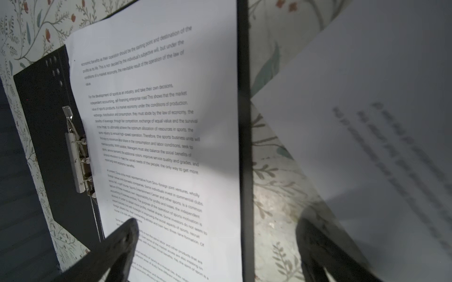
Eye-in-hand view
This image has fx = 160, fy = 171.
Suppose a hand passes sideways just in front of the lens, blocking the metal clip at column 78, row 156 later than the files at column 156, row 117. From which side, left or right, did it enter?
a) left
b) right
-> b) right
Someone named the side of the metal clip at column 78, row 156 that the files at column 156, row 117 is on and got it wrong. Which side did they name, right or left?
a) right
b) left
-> b) left
